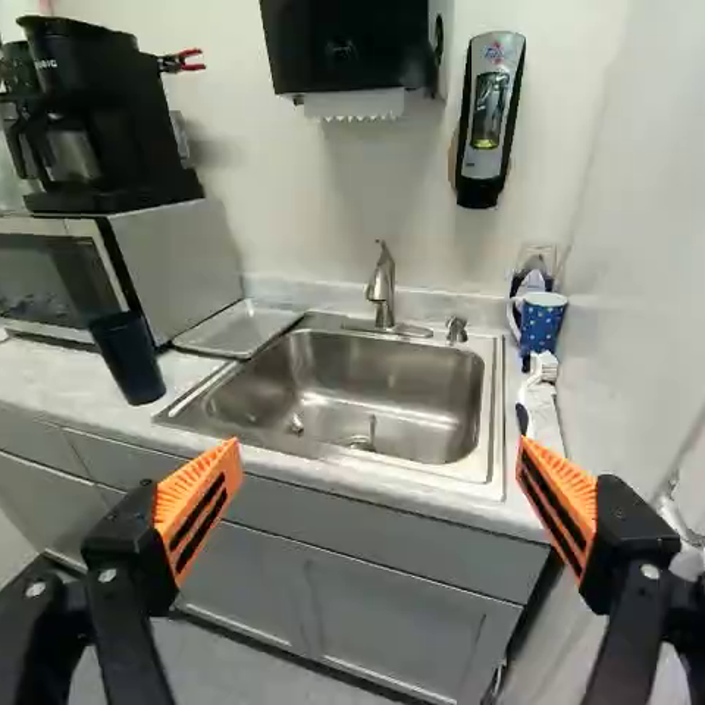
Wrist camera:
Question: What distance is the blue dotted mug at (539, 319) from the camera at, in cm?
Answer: roughly 71.9 cm

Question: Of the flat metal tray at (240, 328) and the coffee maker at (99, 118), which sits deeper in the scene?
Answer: the flat metal tray

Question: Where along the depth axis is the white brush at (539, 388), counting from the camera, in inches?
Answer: roughly 26.7 in

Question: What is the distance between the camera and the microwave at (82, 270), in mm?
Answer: roughly 692 mm

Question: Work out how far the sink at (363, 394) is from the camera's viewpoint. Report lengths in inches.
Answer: roughly 37.6 in

